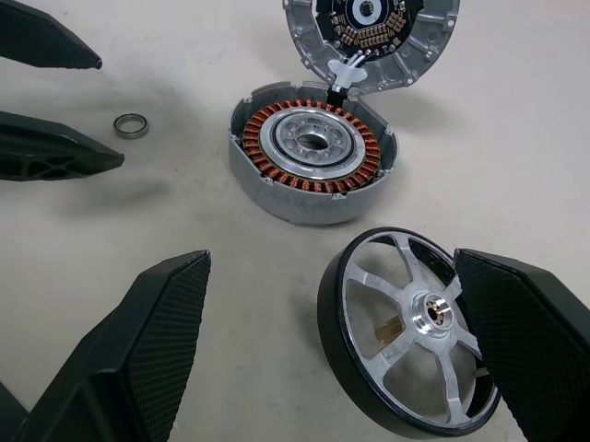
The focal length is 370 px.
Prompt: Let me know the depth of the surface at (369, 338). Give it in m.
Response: ~0.158 m

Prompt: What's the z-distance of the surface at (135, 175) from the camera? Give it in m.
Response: ~0.191 m

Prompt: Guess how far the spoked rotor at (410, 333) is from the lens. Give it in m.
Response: ~0.133 m

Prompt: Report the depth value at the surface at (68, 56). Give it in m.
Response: ~0.196 m

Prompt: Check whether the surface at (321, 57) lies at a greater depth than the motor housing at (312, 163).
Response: Yes

